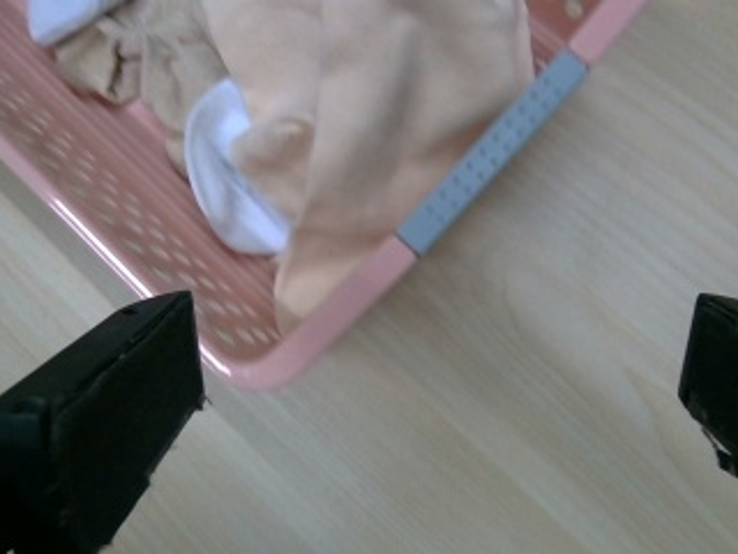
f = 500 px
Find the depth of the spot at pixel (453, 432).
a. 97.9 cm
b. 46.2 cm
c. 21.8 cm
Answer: c
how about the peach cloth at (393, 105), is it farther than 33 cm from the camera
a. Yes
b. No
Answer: b
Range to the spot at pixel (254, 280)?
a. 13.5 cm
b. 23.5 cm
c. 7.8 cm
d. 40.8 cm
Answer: b
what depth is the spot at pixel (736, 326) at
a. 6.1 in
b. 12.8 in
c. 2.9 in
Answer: c
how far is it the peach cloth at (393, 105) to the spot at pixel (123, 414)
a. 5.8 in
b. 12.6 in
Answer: a
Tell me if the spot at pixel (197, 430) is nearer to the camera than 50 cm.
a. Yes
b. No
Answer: a
